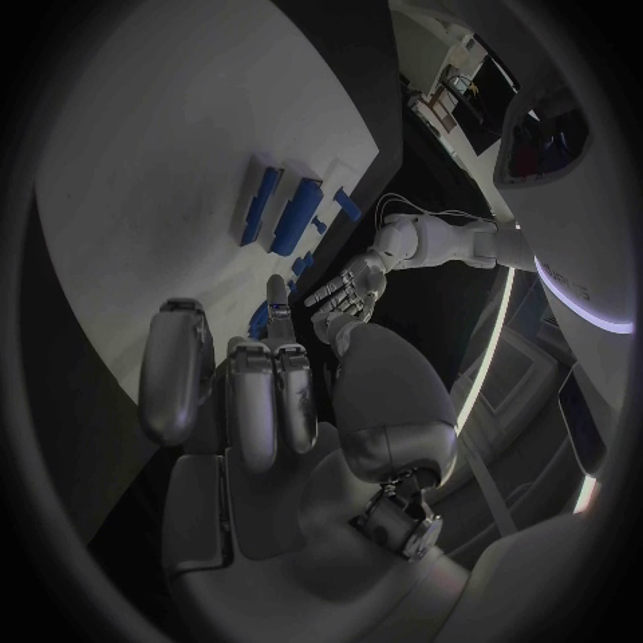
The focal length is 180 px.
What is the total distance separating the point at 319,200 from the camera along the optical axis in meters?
0.145

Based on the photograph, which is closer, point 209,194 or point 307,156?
point 209,194

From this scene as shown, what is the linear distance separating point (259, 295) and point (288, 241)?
0.146 m

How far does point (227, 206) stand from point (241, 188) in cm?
1.5

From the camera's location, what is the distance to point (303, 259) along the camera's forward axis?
13.22 inches

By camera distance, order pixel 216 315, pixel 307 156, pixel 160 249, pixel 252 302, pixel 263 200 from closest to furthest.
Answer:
pixel 160 249 → pixel 263 200 → pixel 307 156 → pixel 216 315 → pixel 252 302

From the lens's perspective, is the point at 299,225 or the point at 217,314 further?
the point at 217,314

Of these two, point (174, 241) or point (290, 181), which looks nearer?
point (174, 241)

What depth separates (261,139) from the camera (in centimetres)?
9.2

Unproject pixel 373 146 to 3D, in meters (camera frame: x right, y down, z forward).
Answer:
(0.090, -0.226, 0.231)

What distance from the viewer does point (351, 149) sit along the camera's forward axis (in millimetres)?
189

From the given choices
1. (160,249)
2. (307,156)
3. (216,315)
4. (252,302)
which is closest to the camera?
(160,249)

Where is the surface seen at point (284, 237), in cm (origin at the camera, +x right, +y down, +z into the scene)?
(-3.0, -6.2, 15.9)

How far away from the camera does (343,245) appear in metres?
0.765

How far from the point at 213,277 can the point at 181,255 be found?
0.050 meters

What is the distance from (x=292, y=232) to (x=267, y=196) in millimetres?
46

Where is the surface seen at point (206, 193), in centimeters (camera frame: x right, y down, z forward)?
(-6.8, -6.2, 8.7)

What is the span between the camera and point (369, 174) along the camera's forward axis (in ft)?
1.070

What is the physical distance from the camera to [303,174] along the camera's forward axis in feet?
0.427

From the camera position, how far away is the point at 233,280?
184 mm

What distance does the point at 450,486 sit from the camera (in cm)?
152.3

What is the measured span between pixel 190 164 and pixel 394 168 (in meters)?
0.616

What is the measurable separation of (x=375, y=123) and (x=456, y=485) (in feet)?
9.219
